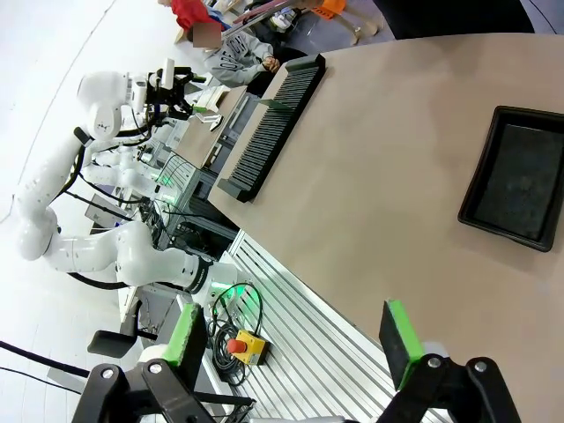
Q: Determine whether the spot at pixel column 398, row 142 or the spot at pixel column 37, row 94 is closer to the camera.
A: Depth-wise, of the spot at pixel column 398, row 142 and the spot at pixel column 37, row 94, the nearer is the spot at pixel column 398, row 142.
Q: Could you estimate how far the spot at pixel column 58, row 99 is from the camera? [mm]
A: The camera's distance to the spot at pixel column 58, row 99 comes out to 3582 mm.
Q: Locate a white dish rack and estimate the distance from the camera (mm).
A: I can't spot any white dish rack.
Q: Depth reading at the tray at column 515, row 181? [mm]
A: The estimated depth of the tray at column 515, row 181 from the camera is 335 mm.
